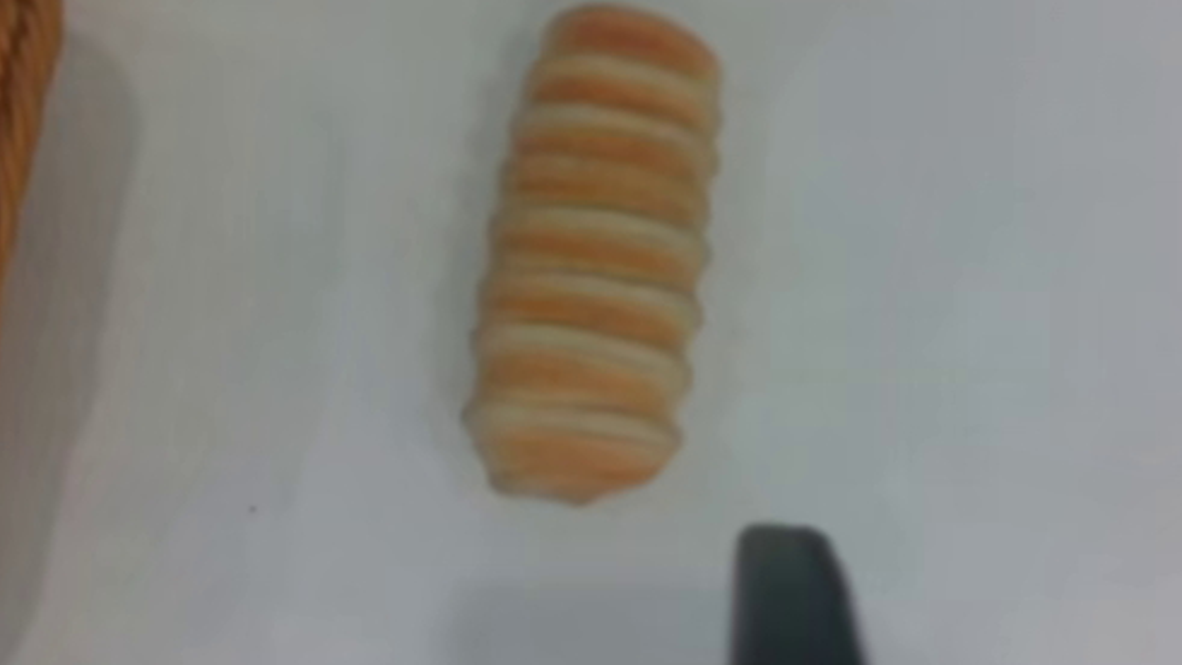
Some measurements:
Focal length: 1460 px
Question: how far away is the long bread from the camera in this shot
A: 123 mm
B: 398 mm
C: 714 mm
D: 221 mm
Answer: B

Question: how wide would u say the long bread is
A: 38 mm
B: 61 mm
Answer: B

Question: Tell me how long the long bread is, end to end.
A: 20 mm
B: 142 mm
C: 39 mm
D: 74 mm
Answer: B

